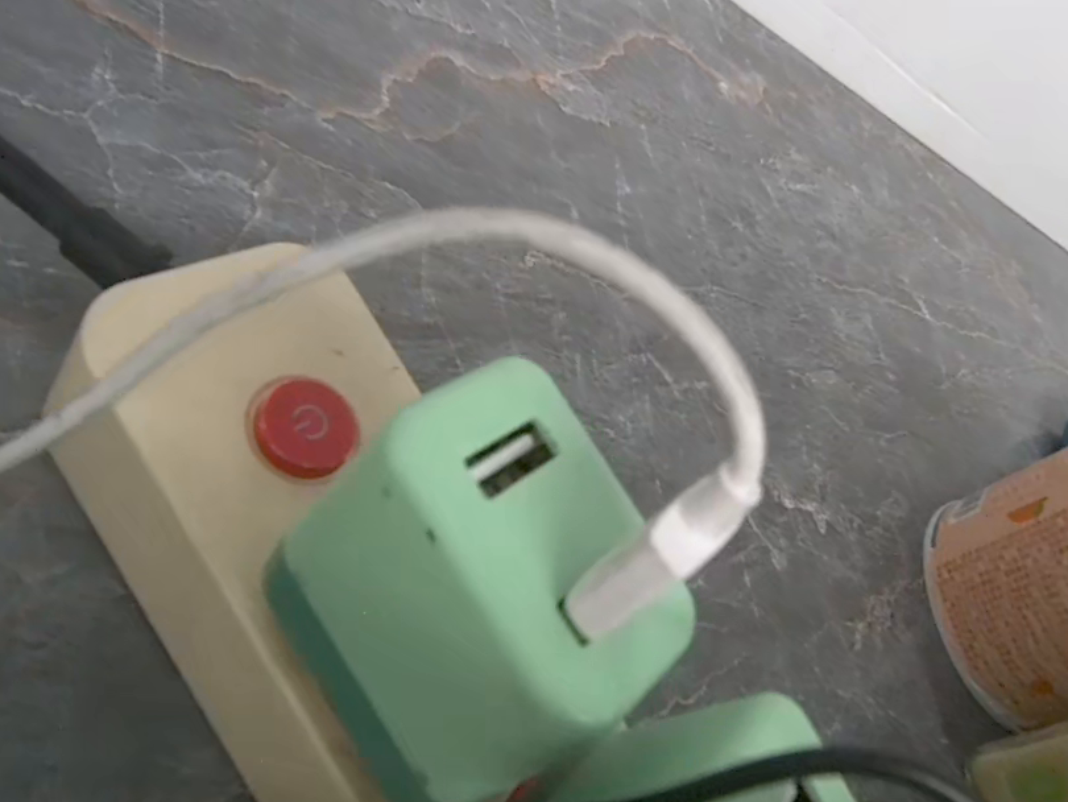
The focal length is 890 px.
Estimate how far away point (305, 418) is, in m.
0.14
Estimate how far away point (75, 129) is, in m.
0.17
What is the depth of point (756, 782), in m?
0.10
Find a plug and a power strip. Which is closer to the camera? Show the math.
Plug: at (430, 567), depth: about 9.7 cm
Power strip: at (193, 507), depth: about 12.6 cm
Compare the depths: 9.7 < 12.6
Answer: plug
